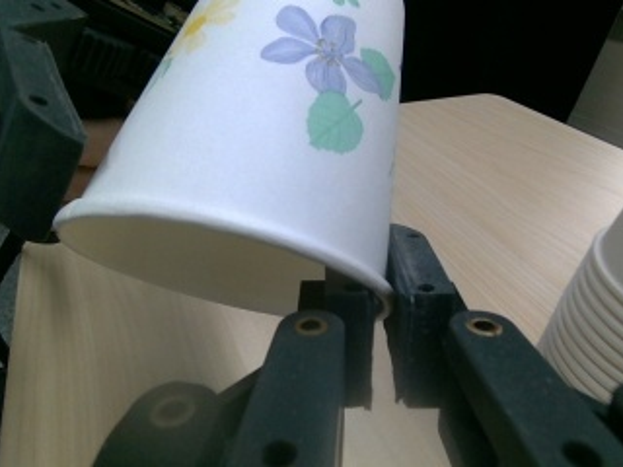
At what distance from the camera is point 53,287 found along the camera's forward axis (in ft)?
0.902

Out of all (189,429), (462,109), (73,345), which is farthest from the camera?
(462,109)

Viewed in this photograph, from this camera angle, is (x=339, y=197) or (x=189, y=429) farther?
(x=339, y=197)

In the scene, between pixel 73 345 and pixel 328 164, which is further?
pixel 73 345

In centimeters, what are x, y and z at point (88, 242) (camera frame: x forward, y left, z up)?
(9.4, 4.8, -0.2)

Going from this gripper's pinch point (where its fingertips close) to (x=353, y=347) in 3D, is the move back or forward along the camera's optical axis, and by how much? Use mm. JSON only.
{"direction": "back", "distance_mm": 33}

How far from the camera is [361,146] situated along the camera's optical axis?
8.8cm

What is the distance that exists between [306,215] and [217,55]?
1.52 inches

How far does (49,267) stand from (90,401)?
0.119 metres

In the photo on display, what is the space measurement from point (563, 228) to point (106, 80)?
0.339m

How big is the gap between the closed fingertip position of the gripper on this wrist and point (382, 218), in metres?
0.022

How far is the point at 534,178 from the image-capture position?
40.8cm

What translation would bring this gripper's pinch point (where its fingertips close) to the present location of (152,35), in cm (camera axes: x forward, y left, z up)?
(3.4, 6.8, 7.3)

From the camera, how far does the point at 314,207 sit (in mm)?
77

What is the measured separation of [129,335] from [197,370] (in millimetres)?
49

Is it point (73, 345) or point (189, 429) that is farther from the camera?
point (73, 345)

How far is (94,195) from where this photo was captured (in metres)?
0.076

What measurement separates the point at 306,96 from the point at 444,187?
327 mm

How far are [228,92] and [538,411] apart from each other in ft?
0.237

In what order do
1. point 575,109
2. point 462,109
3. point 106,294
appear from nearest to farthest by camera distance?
point 106,294 < point 462,109 < point 575,109

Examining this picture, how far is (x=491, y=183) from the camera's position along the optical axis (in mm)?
395

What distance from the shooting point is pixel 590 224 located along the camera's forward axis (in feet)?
1.123

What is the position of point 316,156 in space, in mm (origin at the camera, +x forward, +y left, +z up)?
(80, -1, 15)

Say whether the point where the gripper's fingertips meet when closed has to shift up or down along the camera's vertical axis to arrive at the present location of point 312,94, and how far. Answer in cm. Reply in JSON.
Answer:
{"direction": "up", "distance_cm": 3.4}

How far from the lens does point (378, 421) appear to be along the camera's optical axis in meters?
0.202

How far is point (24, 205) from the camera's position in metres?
0.089

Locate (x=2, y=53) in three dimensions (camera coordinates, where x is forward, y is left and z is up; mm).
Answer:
(95, 67, 39)
